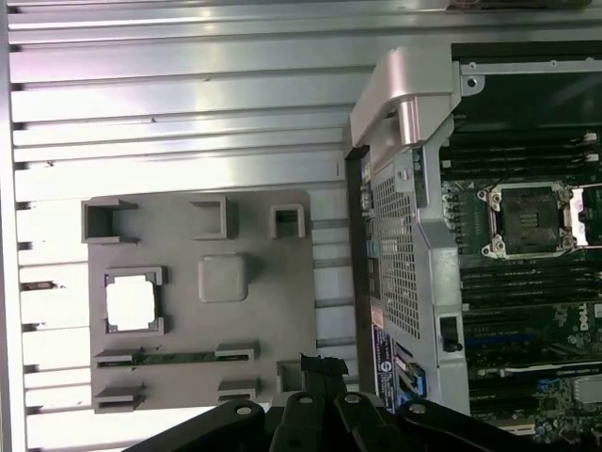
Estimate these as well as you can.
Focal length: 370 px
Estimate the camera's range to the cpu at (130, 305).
Looking through the camera, the cpu at (130, 305) is about 35 cm away.
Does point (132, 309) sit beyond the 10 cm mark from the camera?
Yes.
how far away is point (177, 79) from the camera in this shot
The distance from the camera to point (177, 79) is 38 cm.
